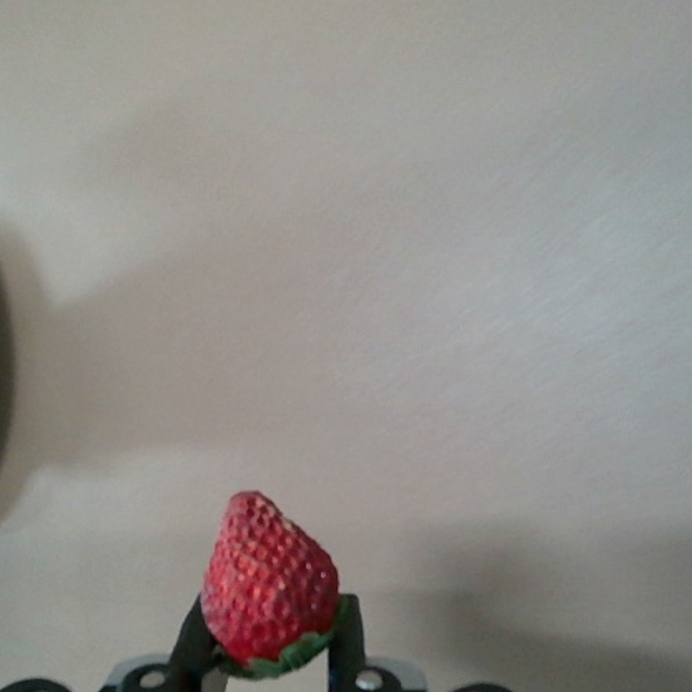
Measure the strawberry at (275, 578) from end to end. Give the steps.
True span ≈ 3.2 cm
Edge pixels: (246, 674), (293, 523)
Apparent span = sqrt((293 - 246)^2 + (674 - 523)^2) = 158 px
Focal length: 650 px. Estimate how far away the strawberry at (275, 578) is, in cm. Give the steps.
Depth = focal length * true span / apparent span = 650 * 3.2 / 158 = 13.2 cm
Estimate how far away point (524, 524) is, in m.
0.20
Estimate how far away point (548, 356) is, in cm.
19.4
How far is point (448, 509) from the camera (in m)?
0.21
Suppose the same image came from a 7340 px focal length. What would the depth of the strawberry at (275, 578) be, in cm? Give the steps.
Depth = focal length * true span / apparent span = 7340 * 3.2 / 158 = 148.7 cm
